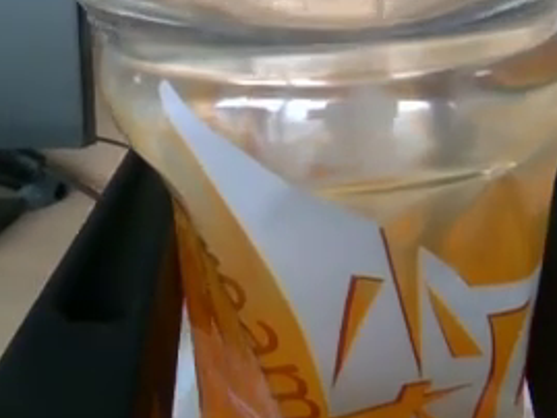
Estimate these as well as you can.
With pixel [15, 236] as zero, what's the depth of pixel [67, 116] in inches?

-5.1 inches

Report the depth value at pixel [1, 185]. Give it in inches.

24.5 inches

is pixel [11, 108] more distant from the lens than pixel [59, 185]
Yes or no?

no

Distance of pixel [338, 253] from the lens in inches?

3.3 inches

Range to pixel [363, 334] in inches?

3.5 inches

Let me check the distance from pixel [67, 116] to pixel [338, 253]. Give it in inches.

14.7 inches

